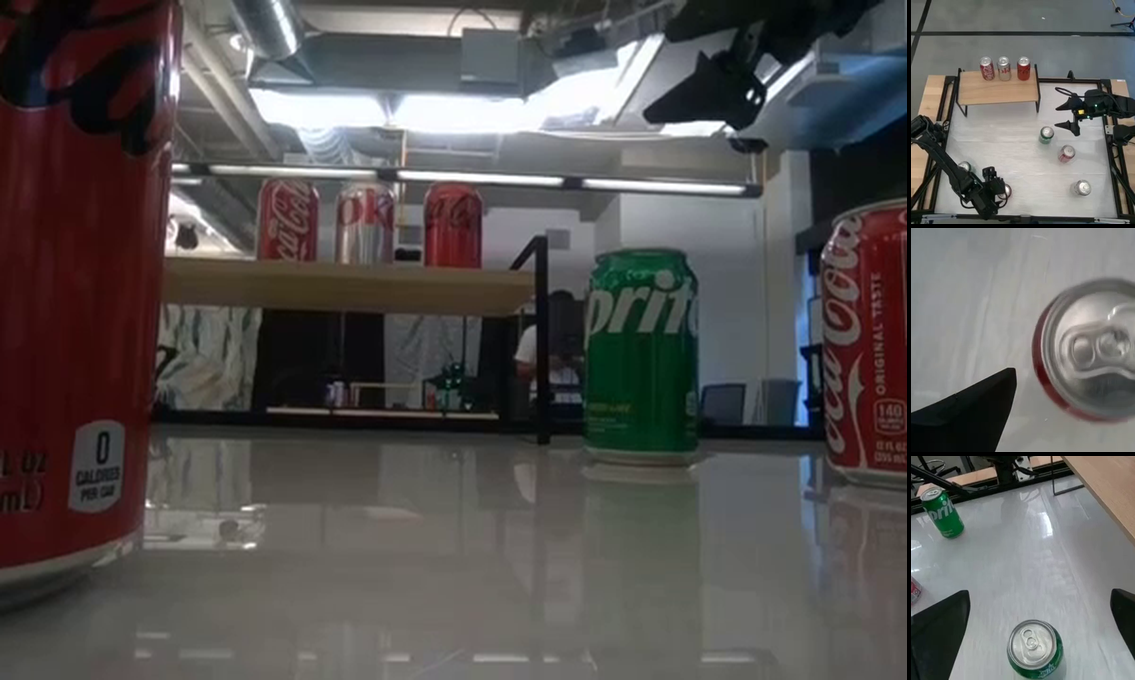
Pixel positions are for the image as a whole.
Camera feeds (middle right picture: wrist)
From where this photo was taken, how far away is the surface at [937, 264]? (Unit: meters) About 0.228 m from the camera.
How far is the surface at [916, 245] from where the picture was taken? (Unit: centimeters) 23.4 cm or so.
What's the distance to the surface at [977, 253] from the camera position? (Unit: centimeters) Roughly 22.4 cm from the viewpoint.
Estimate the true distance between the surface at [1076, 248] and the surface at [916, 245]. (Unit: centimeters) Somewhere around 15.6 cm.
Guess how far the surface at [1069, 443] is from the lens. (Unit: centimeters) I'd say 18.5 cm.
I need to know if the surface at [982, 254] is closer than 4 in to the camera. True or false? False.
